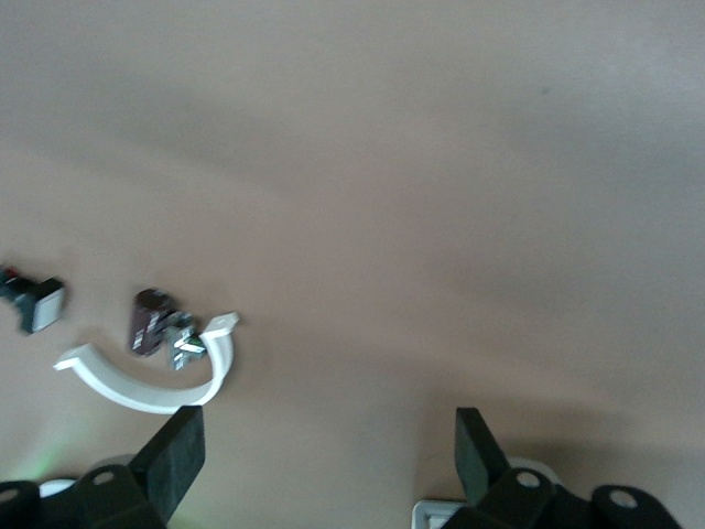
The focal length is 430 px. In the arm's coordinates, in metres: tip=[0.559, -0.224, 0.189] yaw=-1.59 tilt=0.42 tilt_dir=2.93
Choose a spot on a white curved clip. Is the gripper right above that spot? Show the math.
White curved clip: at (96, 371)
Where the gripper would land: (362, 227)
Offset right in the picture ≈ -0.275 m
Offset up in the picture ≈ -0.162 m
Picture right, in the arm's axes = (cos(yaw), sin(yaw)) = (cos(-1.59), sin(-1.59)) = (-0.019, -1.000)
Picture up, in the arm's axes = (-sin(yaw), cos(yaw)) = (1.000, -0.019)
Move = offset right × picture right + offset up × picture up = -0.275 × (-0.019, -1.000) + (-0.162) × (1.000, -0.019) = (-0.157, 0.278) m
Target = tip + move = (0.559, -0.224) + (-0.157, 0.278) = (0.402, 0.054) m
Length of the move = √((-0.157)² + 0.278²) = 0.319 m
Lined up (within 0.02 m)? 0.319 ≥ 0.02, so no
